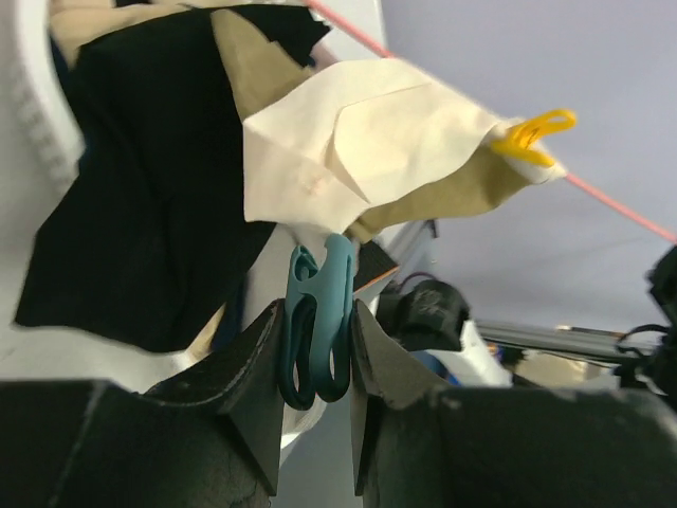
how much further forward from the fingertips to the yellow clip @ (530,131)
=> 13.3 centimeters.
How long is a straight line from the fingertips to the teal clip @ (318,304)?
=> 2.3 centimeters.
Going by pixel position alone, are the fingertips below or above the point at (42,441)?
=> Above.
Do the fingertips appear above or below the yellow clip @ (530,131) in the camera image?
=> Below.
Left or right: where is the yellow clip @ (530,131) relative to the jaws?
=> Right.
